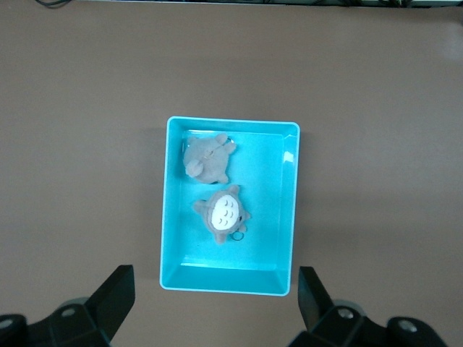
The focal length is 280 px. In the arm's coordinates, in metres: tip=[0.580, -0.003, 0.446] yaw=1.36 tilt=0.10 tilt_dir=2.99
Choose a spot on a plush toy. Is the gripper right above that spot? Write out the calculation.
Plush toy: at (206, 155)
Spot straight below the gripper: (230, 210)
Error right in the image ≈ -0.044 m
Error up in the image ≈ 0.107 m
Image right, in the arm's axes = (cos(yaw), sin(yaw)) = (cos(1.36), sin(1.36)) = (0.209, 0.978)
Image up, in the arm's axes = (-sin(yaw), cos(yaw)) = (-0.978, 0.209)
Move = error right × image right + error up × image up = -0.044 × (0.209, 0.978) + 0.107 × (-0.978, 0.209) = (-0.114, -0.021) m
Goal = tip + move = (0.580, -0.003) + (-0.114, -0.021) = (0.466, -0.024) m
Length of the move = √((-0.114)² + (-0.021)²) = 0.116 m
Lined up (within 0.02 m)? 0.116 ≥ 0.02, so no
